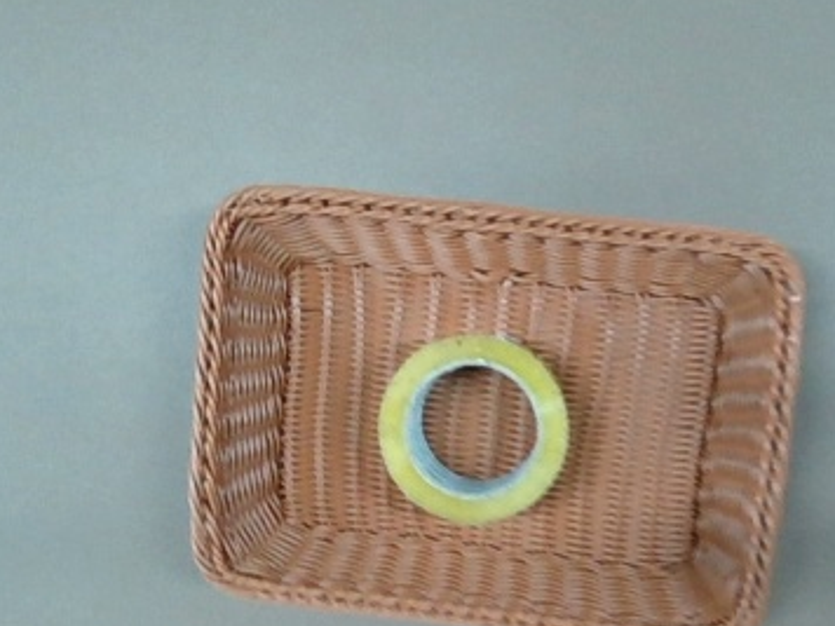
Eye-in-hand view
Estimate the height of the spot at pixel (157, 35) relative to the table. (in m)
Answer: 0.000 meters
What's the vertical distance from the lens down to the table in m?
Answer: 0.576 meters
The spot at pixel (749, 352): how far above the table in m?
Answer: 0.024 meters
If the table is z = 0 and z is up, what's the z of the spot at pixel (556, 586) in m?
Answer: 0.020 meters
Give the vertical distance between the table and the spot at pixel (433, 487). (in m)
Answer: 0.036 meters
